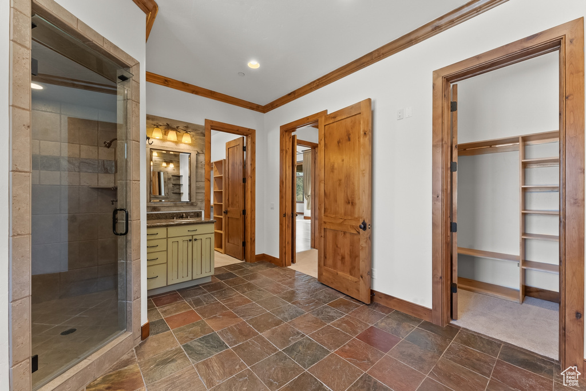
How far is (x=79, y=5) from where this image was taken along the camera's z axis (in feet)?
5.05

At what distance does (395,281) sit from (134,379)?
241 centimetres

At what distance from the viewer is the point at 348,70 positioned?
3.08m

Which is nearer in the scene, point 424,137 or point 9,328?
point 9,328

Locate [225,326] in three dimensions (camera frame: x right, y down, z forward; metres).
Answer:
(-0.64, 1.23, 2.28)

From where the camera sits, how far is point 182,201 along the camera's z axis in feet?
12.2

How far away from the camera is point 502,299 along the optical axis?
2.82 meters

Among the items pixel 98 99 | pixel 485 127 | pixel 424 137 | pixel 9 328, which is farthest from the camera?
pixel 485 127

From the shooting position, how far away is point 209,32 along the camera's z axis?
97.2 inches

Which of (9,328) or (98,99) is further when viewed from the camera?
(98,99)

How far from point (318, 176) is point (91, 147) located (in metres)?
2.48

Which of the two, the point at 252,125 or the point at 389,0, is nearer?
the point at 389,0

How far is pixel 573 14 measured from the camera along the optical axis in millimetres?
1677

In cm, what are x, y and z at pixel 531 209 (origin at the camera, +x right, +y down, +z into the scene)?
(287, 17, 290)

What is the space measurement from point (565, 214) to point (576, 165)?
339mm

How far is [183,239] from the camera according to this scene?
10.5 feet

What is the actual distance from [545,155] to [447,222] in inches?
66.6

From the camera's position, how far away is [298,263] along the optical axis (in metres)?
4.33

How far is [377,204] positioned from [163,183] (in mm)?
2995

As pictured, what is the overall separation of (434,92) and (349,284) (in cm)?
225

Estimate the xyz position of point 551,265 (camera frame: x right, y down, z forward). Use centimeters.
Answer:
(290, 79, 271)

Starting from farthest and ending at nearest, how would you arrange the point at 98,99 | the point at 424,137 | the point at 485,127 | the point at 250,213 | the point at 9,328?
the point at 250,213 > the point at 485,127 > the point at 424,137 > the point at 98,99 > the point at 9,328

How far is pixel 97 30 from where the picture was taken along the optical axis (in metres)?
1.67
